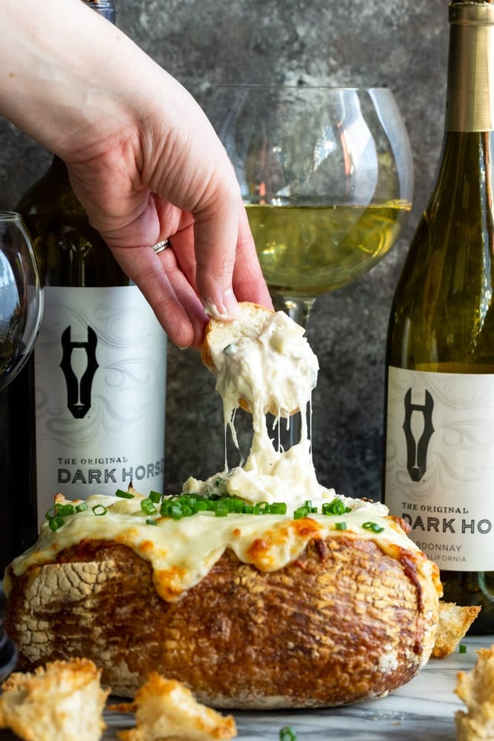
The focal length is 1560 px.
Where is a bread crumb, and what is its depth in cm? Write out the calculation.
Pixel: (452, 627)
Endpoints: (436, 658), (463, 607)
Size in pixels = √((463 − 436)² + (658 − 607)²) = 58 px
Physical size ≈ 2.6 cm
Depth = focal length × physical size / size in pixels = 1560 × 2.6 / 58 = 69.9 cm
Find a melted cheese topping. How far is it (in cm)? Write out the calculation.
Pixel: (255, 481)
Endpoints: (6, 585), (308, 439)
Size in pixels = √((308 − 6)² + (585 − 439)²) = 335 px
Physical size ≈ 14.7 cm
Depth = focal length × physical size / size in pixels = 1560 × 14.7 / 335 = 68.5 cm
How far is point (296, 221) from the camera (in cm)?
79.2
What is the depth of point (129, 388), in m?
0.80
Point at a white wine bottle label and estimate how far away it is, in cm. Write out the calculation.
Pixel: (98, 394)
Endpoints: (94, 492), (103, 290)
Size in pixels = √((103 − 94)² + (492 − 290)²) = 202 px
Physical size ≈ 10.4 cm
Depth = focal length × physical size / size in pixels = 1560 × 10.4 / 202 = 80.3 cm
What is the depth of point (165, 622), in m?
0.64
